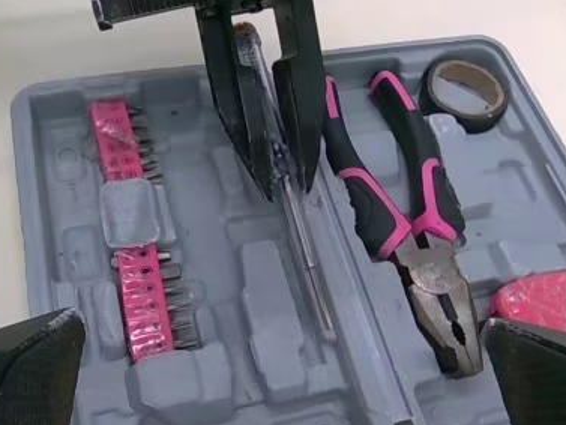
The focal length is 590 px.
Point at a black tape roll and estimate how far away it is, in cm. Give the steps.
Position in the image: (461, 87)
Edges: (426, 75), (503, 112)
Size in pixels = √((503 - 426)² + (112 - 75)²) = 85 px
Physical size ≈ 4.2 cm
Depth = focal length × physical size / size in pixels = 590 × 4.2 / 85 = 29.2 cm
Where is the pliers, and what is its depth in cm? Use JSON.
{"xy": [418, 245], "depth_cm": 25.3}
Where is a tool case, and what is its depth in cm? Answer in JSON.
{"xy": [278, 415], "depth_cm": 22.3}
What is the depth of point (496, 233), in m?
0.262
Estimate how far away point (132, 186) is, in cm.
24.2
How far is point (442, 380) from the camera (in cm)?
22.6
